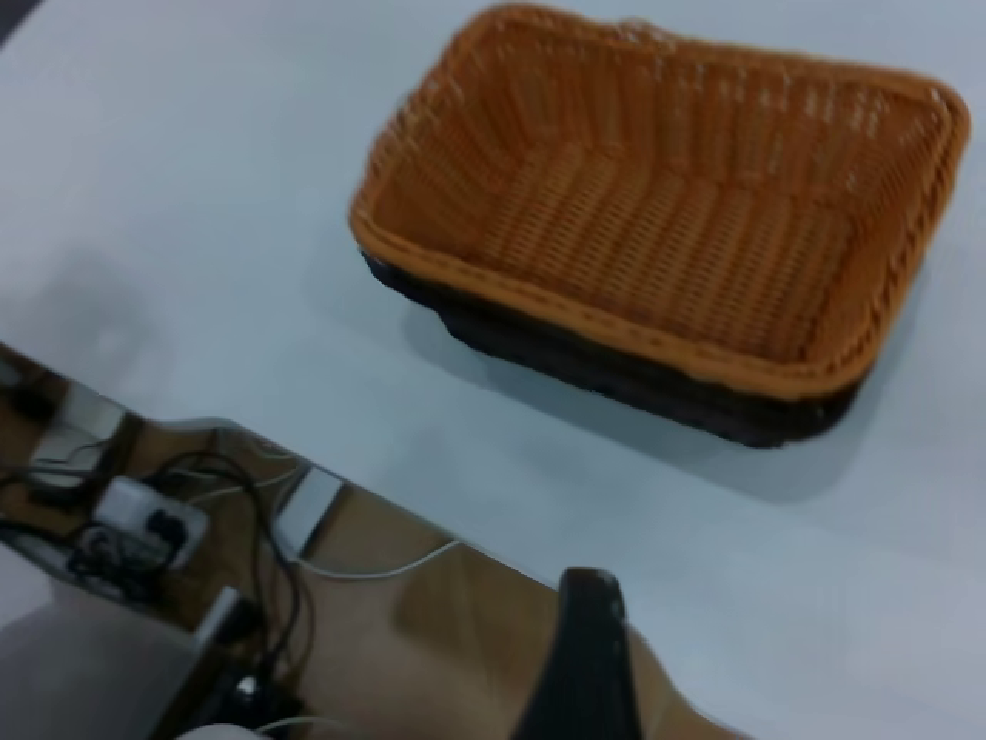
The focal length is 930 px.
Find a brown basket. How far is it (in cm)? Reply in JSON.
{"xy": [663, 216], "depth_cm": 59.2}
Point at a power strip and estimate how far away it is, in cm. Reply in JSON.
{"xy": [139, 532], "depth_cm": 147.4}
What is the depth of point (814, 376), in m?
0.423
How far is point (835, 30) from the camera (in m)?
0.682
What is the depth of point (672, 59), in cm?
55.0
